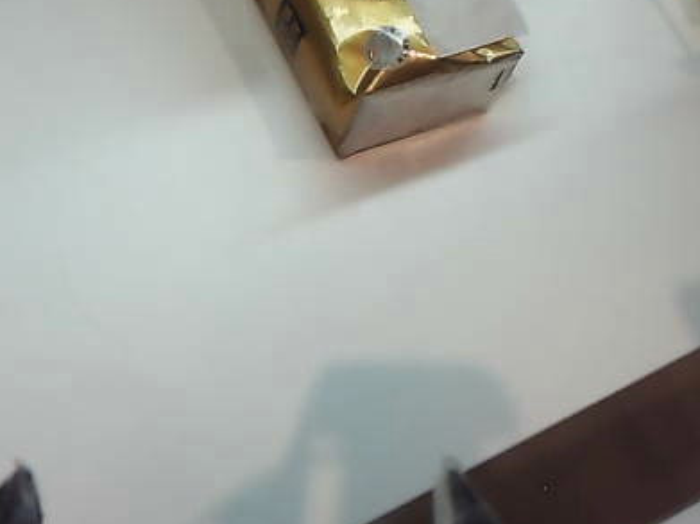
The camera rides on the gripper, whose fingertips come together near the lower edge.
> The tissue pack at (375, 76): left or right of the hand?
right
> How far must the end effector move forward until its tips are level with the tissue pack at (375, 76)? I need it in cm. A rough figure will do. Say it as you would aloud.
thirty centimetres
